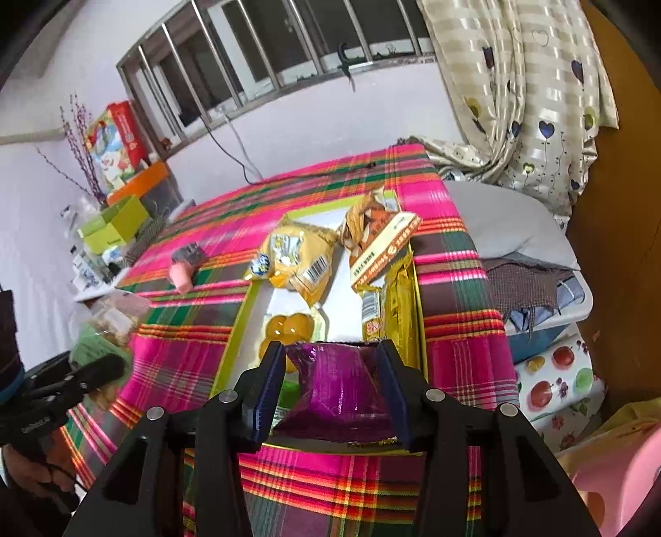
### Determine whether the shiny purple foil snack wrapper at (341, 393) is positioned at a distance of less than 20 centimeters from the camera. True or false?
True

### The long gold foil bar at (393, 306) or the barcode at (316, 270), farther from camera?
The barcode

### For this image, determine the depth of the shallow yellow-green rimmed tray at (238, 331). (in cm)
21.5 centimeters

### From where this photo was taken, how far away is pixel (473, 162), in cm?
55.8 centimeters

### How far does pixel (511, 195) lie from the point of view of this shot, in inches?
21.0 inches

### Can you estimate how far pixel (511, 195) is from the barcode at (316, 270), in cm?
63.4 centimeters

